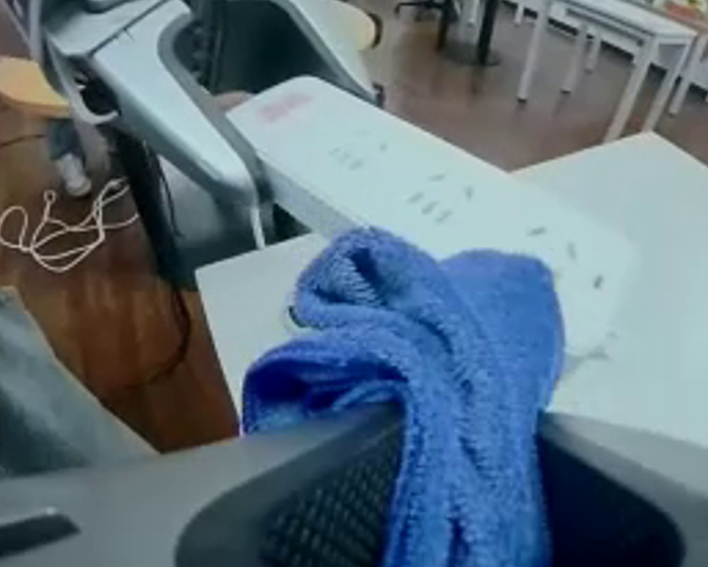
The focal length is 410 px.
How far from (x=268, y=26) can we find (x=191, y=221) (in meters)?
1.537

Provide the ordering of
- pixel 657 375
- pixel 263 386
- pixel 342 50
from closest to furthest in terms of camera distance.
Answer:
pixel 263 386, pixel 342 50, pixel 657 375

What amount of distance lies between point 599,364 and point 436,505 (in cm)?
29.1

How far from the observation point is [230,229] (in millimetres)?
1604

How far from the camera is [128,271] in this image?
4.765ft

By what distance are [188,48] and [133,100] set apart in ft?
0.148

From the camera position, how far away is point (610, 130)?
2025 millimetres

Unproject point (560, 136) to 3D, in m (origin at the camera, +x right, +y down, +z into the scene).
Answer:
(1.216, -0.866, 2.142)

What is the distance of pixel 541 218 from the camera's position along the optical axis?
0.128m

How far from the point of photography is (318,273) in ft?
0.399

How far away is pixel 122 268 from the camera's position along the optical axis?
1.458 meters

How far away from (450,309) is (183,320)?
4.414ft

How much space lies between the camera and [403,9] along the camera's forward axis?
12.650ft

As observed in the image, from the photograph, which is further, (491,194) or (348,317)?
(491,194)

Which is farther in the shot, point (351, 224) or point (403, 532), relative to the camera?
point (351, 224)

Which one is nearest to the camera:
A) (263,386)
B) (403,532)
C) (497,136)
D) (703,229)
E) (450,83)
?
(403,532)

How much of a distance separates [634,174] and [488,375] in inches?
23.56

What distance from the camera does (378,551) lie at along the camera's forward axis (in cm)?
10.5

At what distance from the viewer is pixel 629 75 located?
2.921 meters

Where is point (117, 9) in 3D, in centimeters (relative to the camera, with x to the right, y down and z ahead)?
(-10.5, -10.4, 14.4)

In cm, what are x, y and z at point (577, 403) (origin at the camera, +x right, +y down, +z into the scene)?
(17.0, 10.2, 29.7)

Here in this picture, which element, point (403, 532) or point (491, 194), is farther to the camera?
point (491, 194)

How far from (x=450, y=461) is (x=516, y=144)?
7.544 feet
